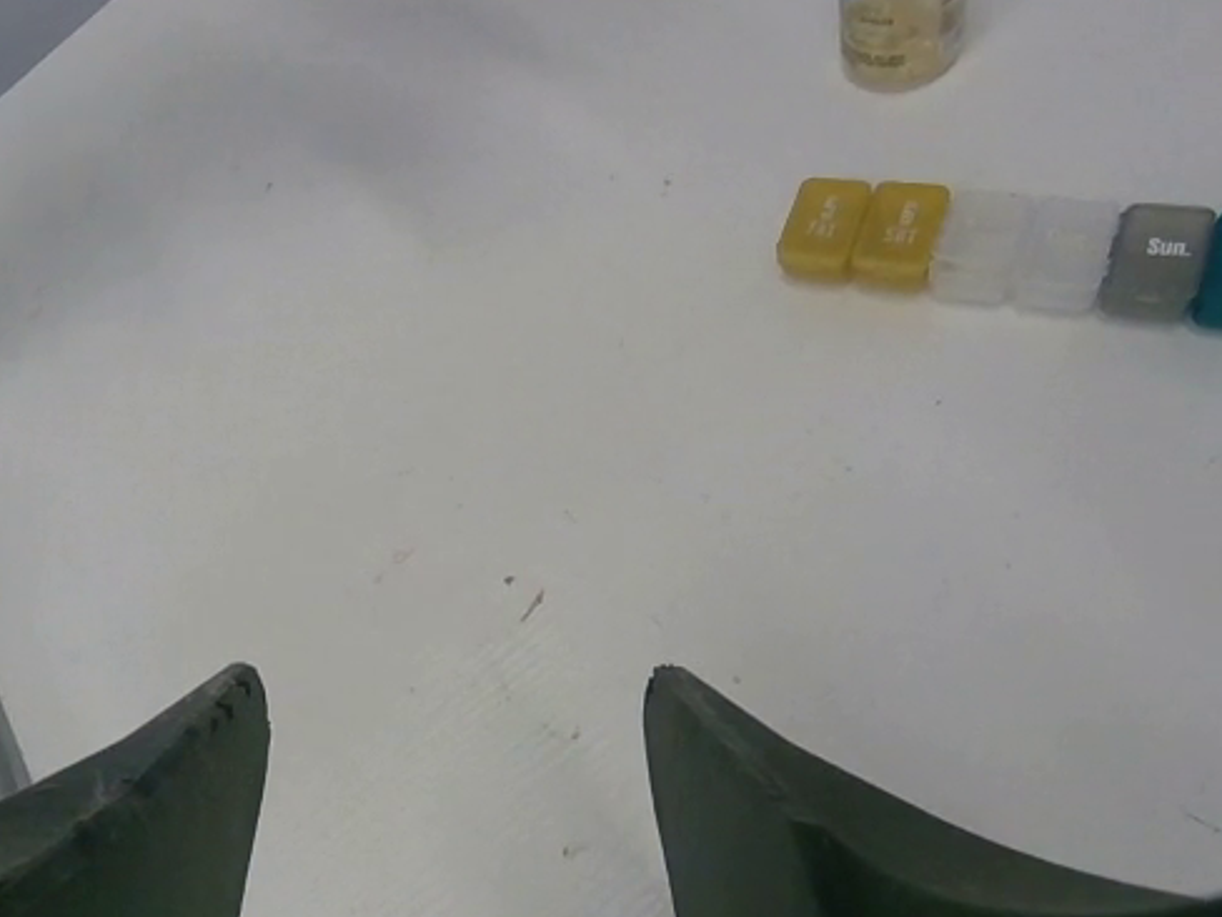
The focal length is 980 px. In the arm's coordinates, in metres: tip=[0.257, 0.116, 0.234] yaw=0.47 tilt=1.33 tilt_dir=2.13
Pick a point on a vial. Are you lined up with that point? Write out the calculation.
Vial: at (900, 6)
Where the gripper would land if it went straight down: (690, 871)
Offset right in the image ~ 0.125 m
Offset up in the image ~ 0.331 m
Image right, in the arm's axes = (cos(yaw), sin(yaw)) = (cos(0.47), sin(0.47)) = (0.892, 0.453)
Image up, in the arm's axes = (-sin(yaw), cos(yaw)) = (-0.453, 0.892)
Move = offset right * image right + offset up * image up = 0.125 * (0.892, 0.453) + 0.331 * (-0.453, 0.892) = (-0.038, 0.352) m
New position = tip + move = (0.257, 0.116) + (-0.038, 0.352) = (0.219, 0.468) m
Length of the move = sqrt((-0.038)**2 + 0.352**2) = 0.354 m
Lined up (within 0.02 m)? 0.354 >= 0.02, so no
